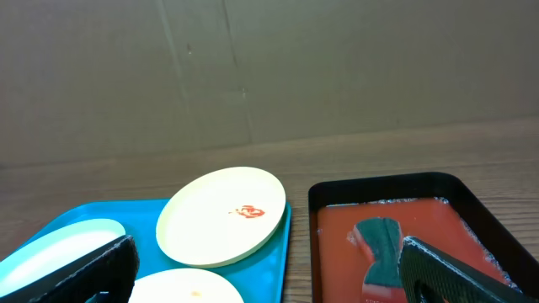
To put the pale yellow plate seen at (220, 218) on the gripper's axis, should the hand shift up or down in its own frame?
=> down
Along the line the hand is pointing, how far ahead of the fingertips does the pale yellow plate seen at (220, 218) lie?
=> 24.7 cm
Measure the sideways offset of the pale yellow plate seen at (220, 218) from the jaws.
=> left by 7.0 cm
